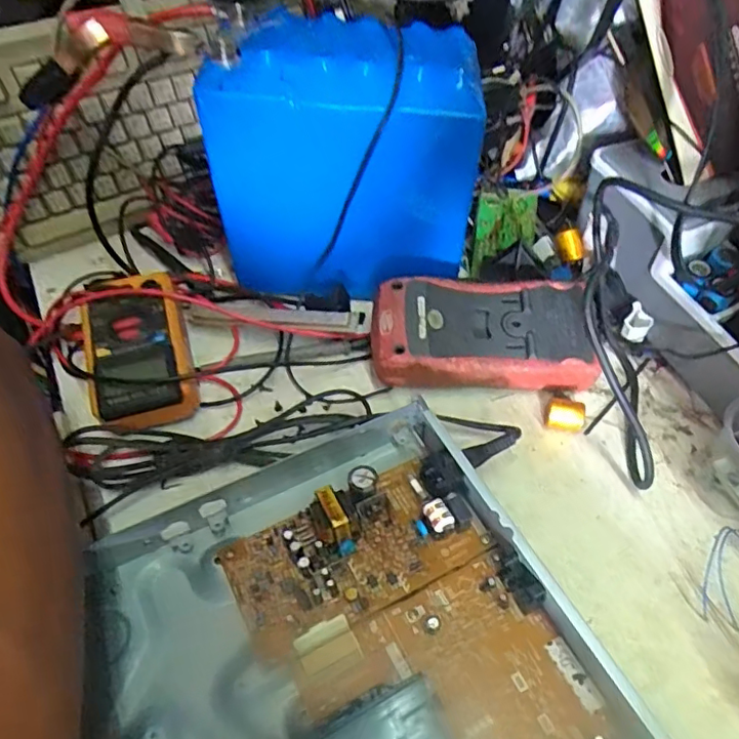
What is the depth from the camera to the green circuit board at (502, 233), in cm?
51.1
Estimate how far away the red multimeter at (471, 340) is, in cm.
43.8
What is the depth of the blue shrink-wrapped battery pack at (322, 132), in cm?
43.3
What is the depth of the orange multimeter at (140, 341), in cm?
41.0
